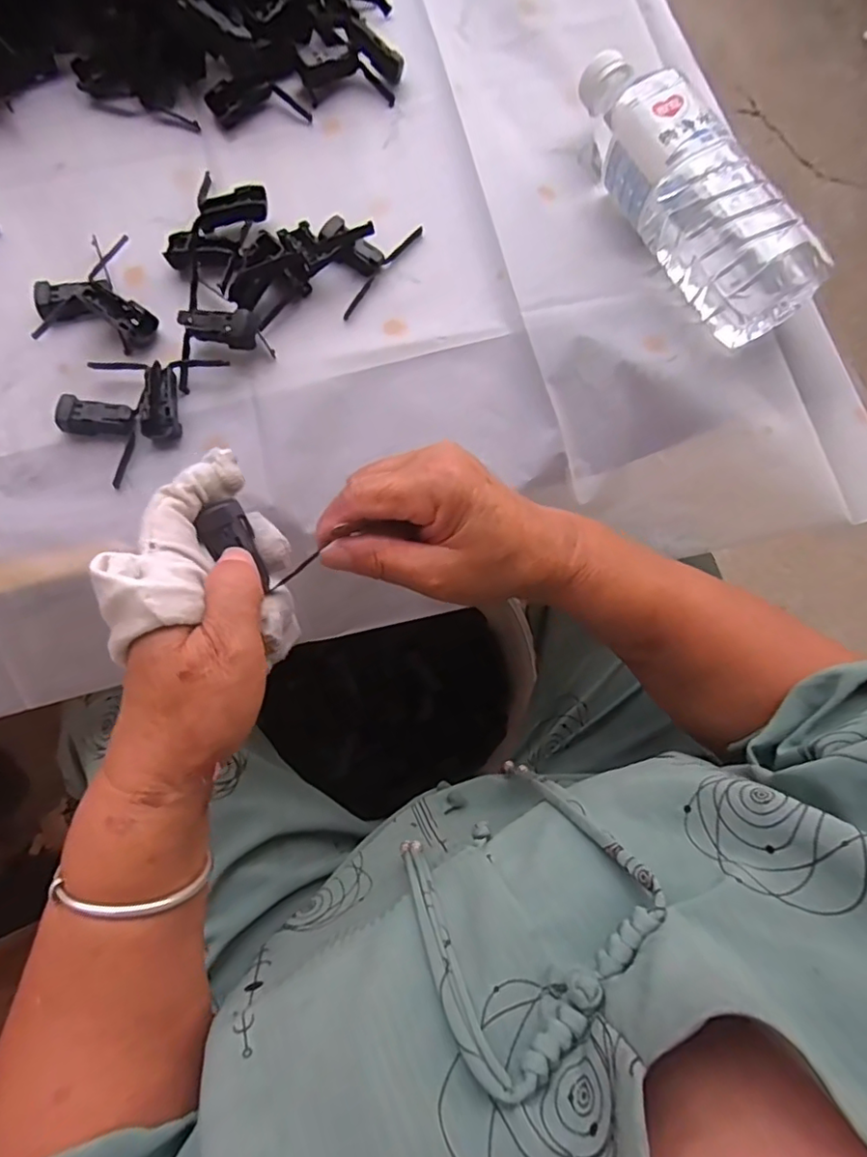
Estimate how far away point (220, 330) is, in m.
0.348
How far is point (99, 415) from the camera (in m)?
0.344
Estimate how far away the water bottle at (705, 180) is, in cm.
36.5
